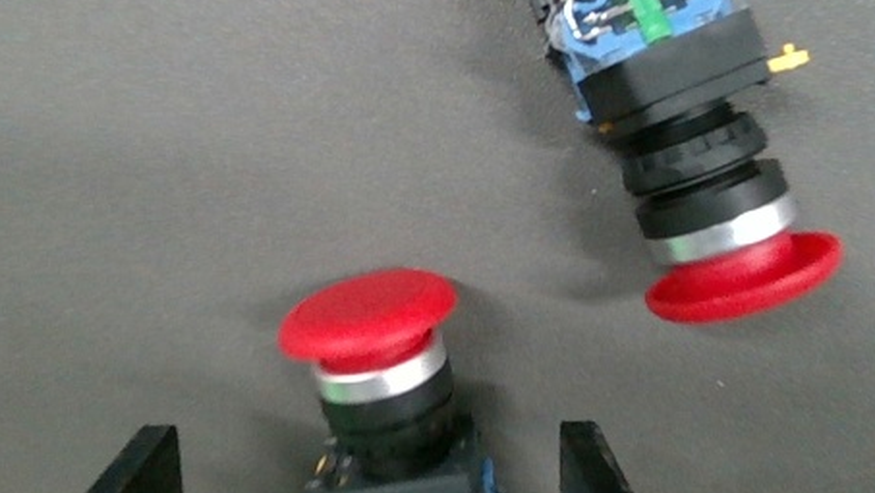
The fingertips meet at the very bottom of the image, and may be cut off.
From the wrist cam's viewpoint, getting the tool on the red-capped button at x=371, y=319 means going up.
